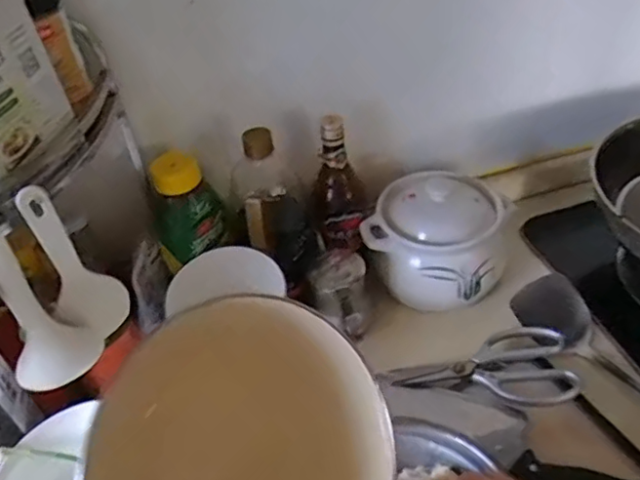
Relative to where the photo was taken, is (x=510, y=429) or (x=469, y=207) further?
(x=469, y=207)

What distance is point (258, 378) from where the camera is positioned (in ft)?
1.380

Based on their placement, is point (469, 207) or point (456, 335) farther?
point (456, 335)

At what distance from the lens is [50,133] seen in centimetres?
51.4

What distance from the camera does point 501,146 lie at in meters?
1.017

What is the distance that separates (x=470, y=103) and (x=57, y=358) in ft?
4.709

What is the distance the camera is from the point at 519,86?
163.0 cm

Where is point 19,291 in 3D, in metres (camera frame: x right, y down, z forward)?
(-0.242, 0.041, 0.474)

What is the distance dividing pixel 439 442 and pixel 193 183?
38.4cm

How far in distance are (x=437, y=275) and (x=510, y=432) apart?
0.205 metres

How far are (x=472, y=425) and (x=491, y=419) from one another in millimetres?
22

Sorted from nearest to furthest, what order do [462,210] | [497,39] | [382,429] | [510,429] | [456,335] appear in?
[382,429]
[510,429]
[462,210]
[456,335]
[497,39]

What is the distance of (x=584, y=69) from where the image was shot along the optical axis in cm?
158.5

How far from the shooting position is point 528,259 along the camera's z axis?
2.761ft

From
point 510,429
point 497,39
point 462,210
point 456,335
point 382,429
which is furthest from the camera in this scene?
point 497,39

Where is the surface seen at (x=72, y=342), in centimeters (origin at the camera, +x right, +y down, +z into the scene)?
(-21.5, 8.9, 51.2)

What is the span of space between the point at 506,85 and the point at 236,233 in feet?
3.798

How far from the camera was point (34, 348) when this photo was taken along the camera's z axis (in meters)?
0.490

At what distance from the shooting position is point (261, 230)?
68.7 centimetres

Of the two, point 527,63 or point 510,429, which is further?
point 527,63

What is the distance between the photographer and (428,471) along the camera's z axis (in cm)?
56.9

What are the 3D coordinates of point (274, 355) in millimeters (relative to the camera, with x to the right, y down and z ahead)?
(-32, 82, 419)

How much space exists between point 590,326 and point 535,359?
10.0 cm
